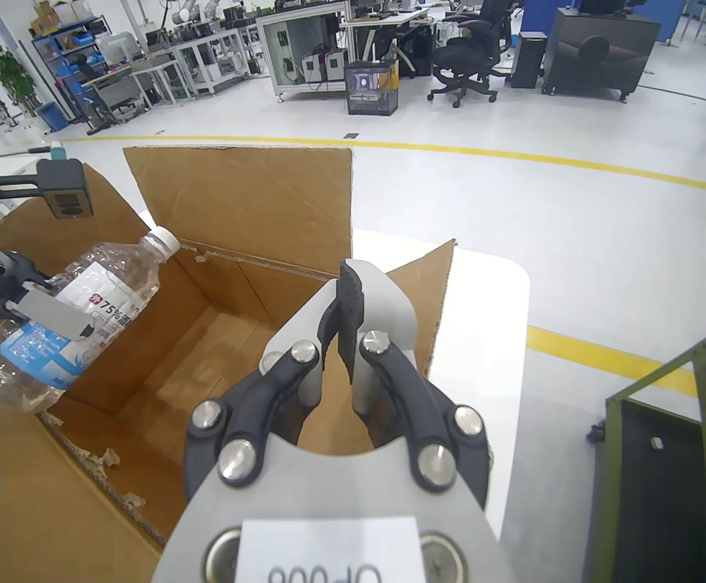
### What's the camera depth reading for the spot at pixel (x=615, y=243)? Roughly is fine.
Looks like 1173 millimetres.

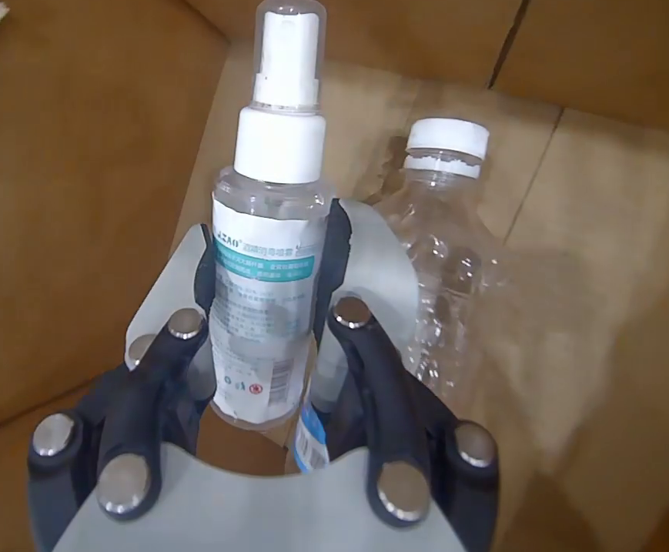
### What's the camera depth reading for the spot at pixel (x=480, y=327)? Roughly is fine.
Looks like 161 millimetres.

